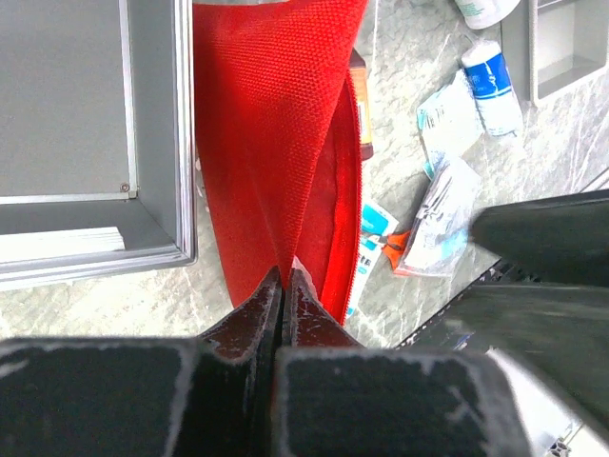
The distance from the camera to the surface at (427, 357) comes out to 34 millimeters.
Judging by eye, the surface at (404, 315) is 382 millimeters from the camera.
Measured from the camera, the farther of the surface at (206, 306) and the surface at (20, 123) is the surface at (206, 306).
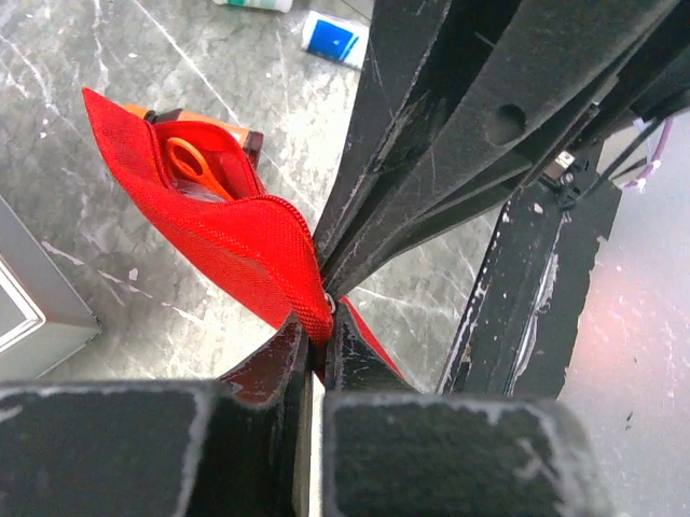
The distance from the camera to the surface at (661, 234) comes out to 464 millimeters.
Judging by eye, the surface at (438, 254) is 381 millimeters from the camera.
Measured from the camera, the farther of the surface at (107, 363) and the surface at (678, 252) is the surface at (678, 252).
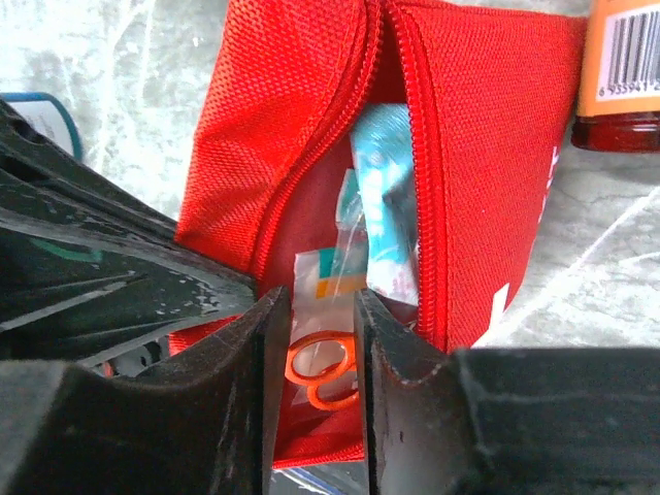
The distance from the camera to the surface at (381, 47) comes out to 88 millimeters.
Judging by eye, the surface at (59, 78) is 287 millimeters from the camera.
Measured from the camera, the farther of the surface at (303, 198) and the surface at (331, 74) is the surface at (303, 198).
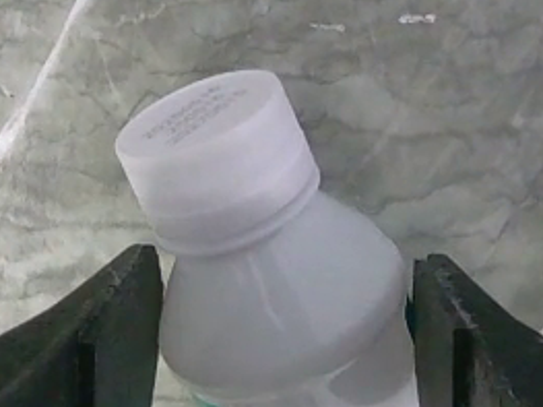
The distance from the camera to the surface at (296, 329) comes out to 131 millimeters.
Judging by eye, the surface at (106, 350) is 106 millimeters from the camera.
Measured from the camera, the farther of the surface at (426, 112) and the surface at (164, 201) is the surface at (426, 112).
